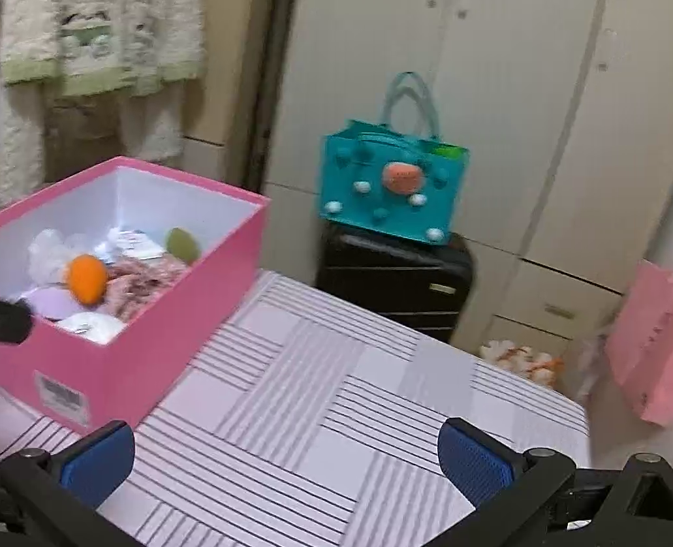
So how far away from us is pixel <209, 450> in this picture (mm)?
348 mm.
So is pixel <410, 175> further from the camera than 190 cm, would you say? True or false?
False.
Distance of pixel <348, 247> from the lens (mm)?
1056 mm.
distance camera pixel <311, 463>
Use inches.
14 in.
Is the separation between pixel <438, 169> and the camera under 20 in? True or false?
False.
